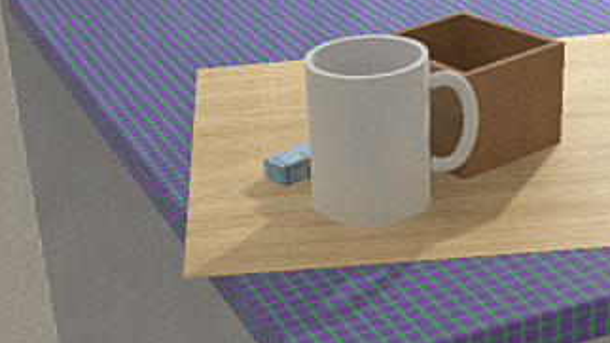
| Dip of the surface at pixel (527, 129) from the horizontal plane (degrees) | 90 |
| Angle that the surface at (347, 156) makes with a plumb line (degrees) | 0 |
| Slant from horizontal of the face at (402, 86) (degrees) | 90 |
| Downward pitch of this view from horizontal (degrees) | 25 |
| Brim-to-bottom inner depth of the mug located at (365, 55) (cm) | 10.8 |
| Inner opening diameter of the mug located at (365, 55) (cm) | 7.7 |
